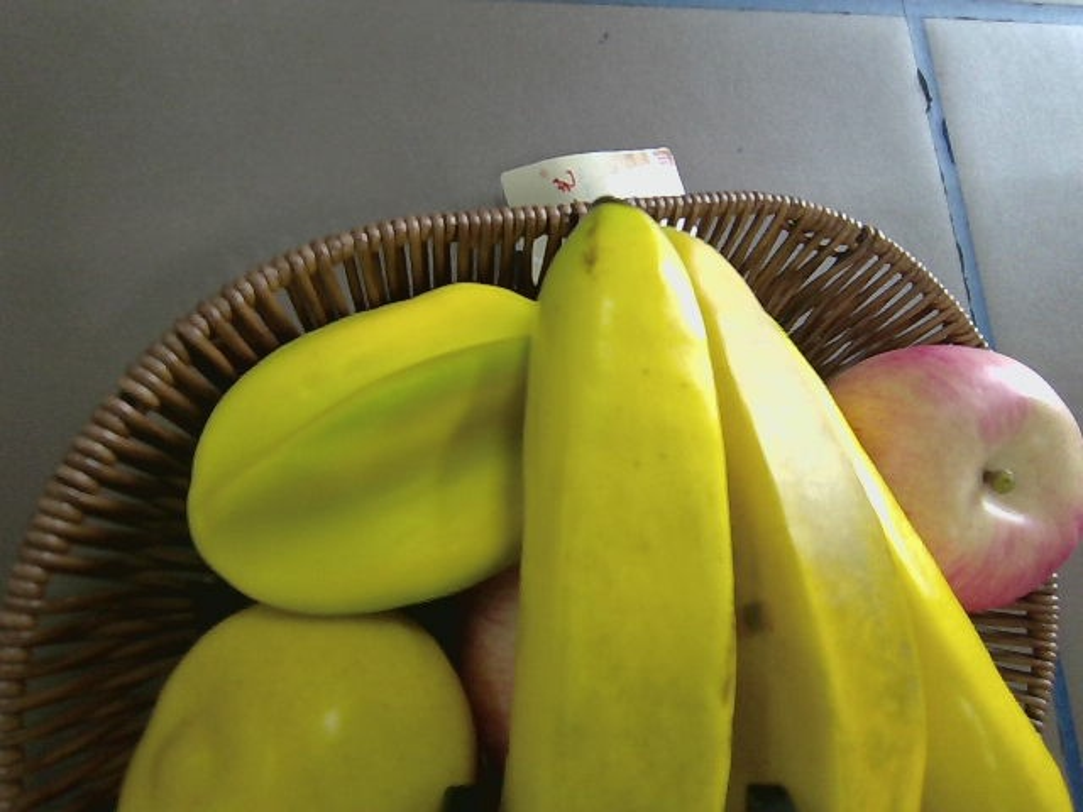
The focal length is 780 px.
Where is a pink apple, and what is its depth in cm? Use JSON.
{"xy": [967, 476], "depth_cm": 21.2}
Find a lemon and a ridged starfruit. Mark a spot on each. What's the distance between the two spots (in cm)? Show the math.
Lemon: at (286, 713), depth ≈ 14.7 cm
Ridged starfruit: at (356, 506), depth ≈ 15.8 cm
Offset across the image ≈ 3.9 cm
Depth offset = 15.8 - 14.7 = 1.1 cm
Straight-line distance = sqrt(offset across the image^2 + depth offset^2) = sqrt(3.9^2 + 1.1^2) = 4.1 cm
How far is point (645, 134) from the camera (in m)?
0.277
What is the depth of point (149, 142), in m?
0.212
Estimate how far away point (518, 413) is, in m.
0.169
